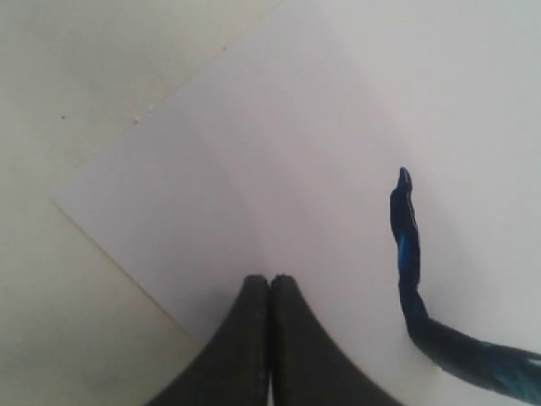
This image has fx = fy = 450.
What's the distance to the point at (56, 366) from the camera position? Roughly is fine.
0.11 m
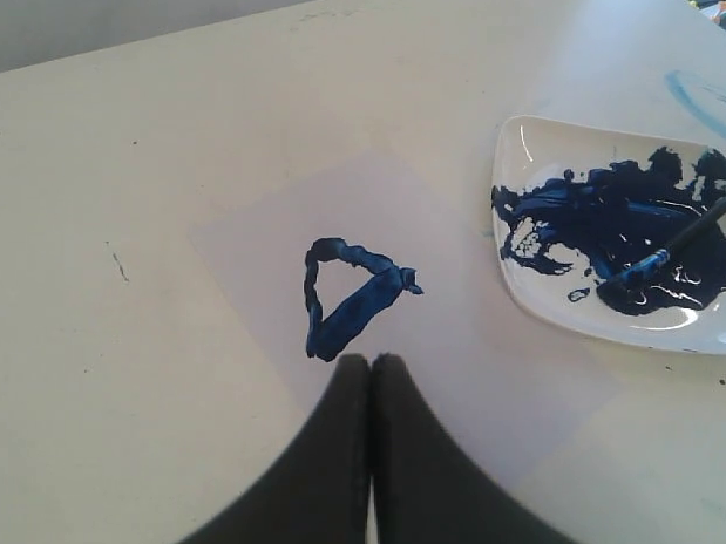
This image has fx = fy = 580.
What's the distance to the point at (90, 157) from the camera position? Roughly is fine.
0.50 m
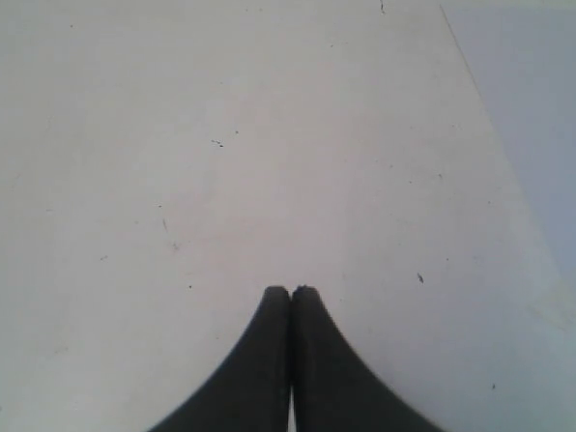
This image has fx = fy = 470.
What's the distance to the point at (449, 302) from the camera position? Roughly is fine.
0.25 m
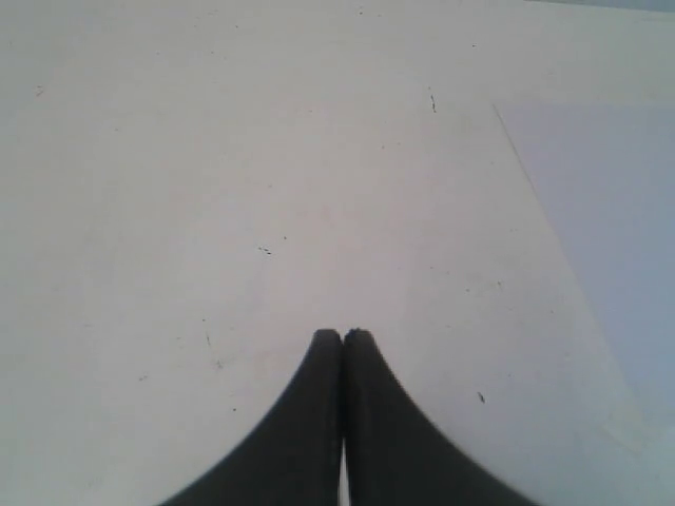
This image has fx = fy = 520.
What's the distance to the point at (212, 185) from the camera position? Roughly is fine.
0.36 m
